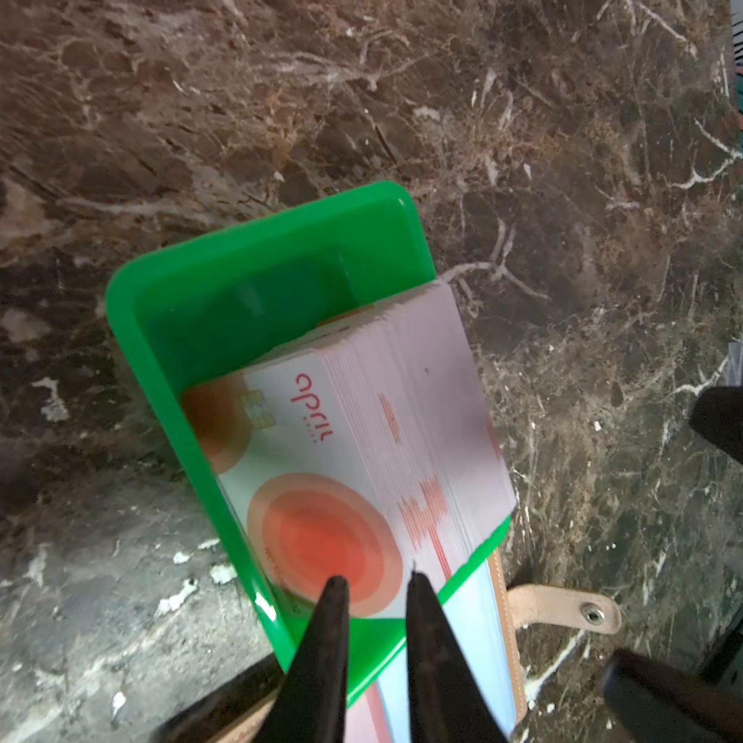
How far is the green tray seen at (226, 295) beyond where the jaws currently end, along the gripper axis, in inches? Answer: around 3.0 inches
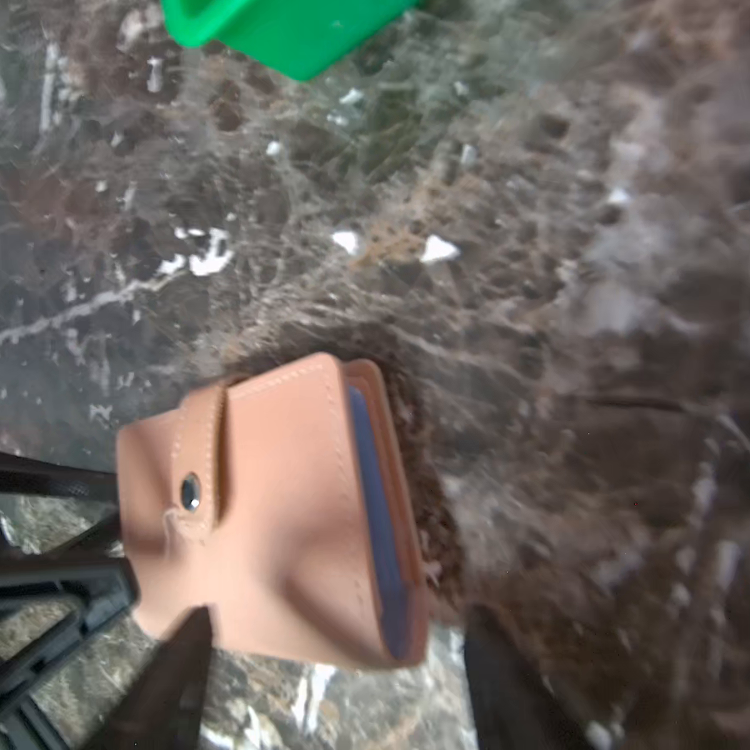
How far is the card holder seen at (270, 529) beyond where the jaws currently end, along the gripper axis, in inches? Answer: around 0.7 inches
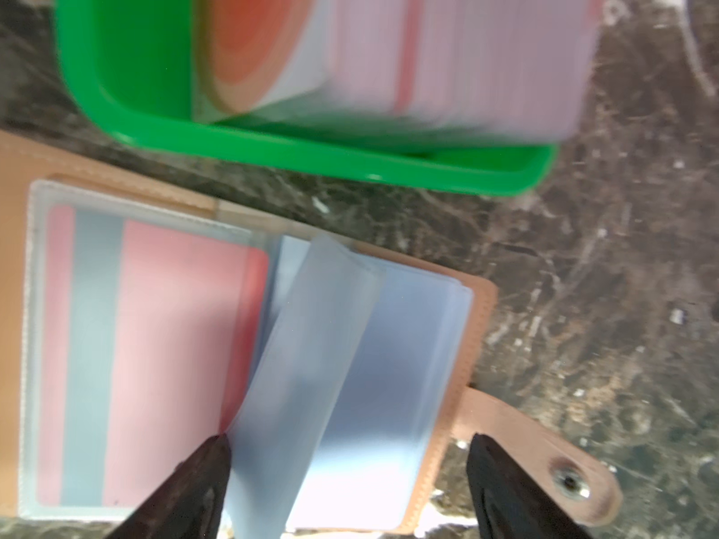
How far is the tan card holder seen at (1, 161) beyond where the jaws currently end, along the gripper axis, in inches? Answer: around 0.8 inches
